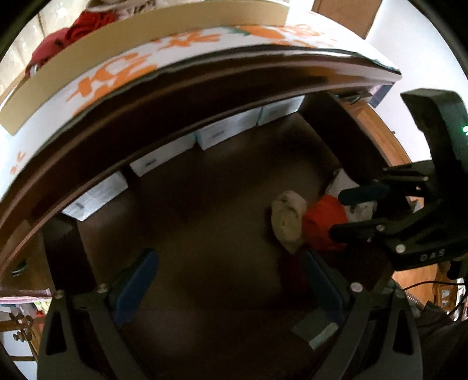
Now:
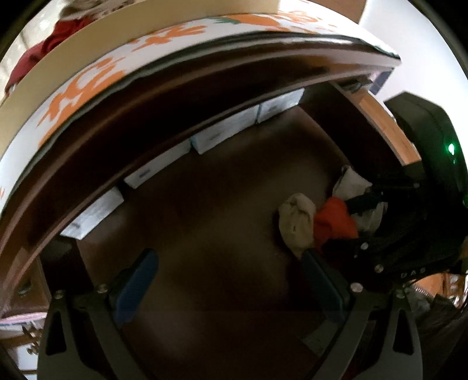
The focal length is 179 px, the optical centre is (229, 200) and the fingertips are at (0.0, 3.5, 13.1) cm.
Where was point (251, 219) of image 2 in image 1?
[246, 214]
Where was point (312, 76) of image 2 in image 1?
[313, 84]
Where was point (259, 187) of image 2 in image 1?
[256, 184]
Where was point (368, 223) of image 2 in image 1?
[360, 219]
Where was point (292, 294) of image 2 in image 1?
[283, 288]
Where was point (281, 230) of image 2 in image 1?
[273, 225]
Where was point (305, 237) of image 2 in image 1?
[293, 232]
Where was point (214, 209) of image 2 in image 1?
[213, 202]
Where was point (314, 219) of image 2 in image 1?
[304, 216]
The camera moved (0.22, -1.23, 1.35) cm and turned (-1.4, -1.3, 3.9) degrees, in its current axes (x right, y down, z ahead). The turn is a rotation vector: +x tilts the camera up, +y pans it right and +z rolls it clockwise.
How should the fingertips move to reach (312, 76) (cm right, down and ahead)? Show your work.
In image 1: (313, 84)
Lens distortion: too large to triangulate
Depth by eye ≈ 12.0 cm
Right of the camera ≈ 7.4 cm
Down from the camera ≈ -11.2 cm
From the fingertips = (right, down, depth) − fingertips = (7.4, -11.2, 12.0) − (0.0, 3.5, 13.1) = (7.4, -14.7, -1.1) cm
Between the fingers? no
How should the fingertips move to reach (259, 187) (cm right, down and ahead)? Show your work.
In image 1: (256, 184)
Lens distortion: small
Without the rotation = (256, 184) rotated by (1.4, 1.3, -3.9) degrees = (259, 178)
Parallax in y = 178 − 187 = -9 px, too small to triangulate
Depth by eye ≈ 20.6 cm
Right of the camera = (x − centre x) × depth / focal length = (259 − 229) × 20.6 / 179 = 3.5 cm
Down from the camera = (y − centre y) × depth / focal length = (187 − 200) × 20.6 / 179 = -1.5 cm
From the fingertips = (right, down, depth) − fingertips = (3.5, -1.5, 20.6) − (0.0, 3.5, 13.1) = (3.5, -5.0, 7.5) cm
Between the fingers? no
